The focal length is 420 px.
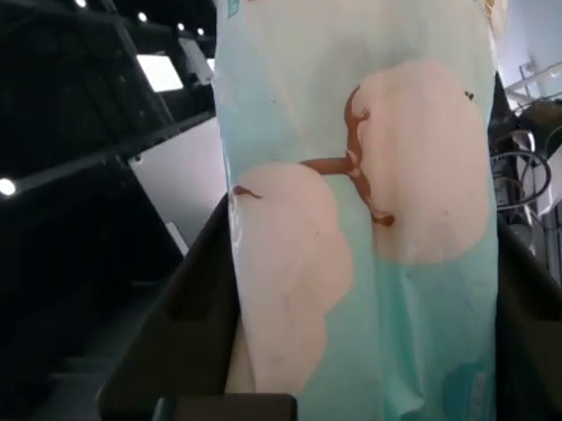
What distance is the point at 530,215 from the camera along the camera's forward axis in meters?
0.573

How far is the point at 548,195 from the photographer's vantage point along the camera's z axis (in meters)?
0.544

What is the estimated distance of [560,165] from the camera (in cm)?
52.4

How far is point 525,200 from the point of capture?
1.815ft

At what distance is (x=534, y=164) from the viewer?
53.4 centimetres

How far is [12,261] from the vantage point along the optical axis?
3.241 metres
